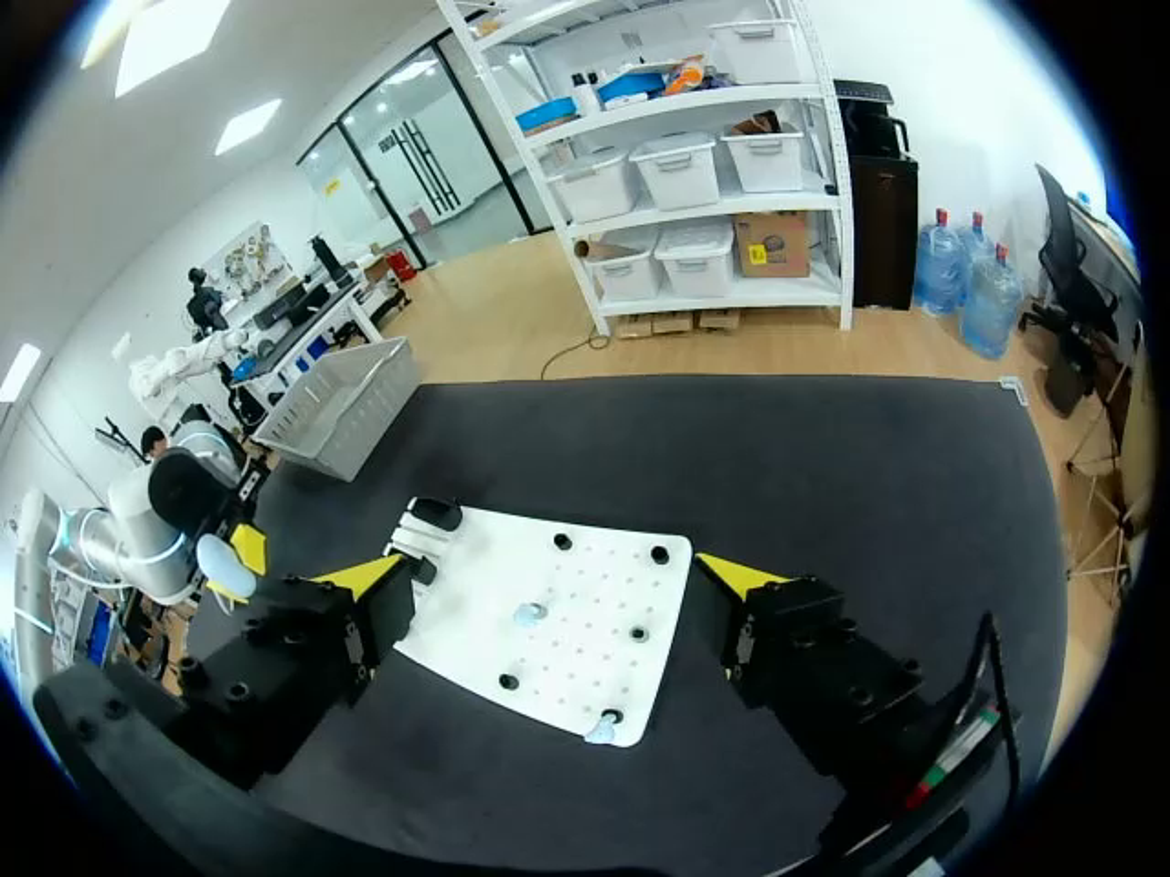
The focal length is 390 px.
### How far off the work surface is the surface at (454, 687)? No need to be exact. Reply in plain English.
Its height is 0.00 m.

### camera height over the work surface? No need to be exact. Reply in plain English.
It's 0.27 m up.

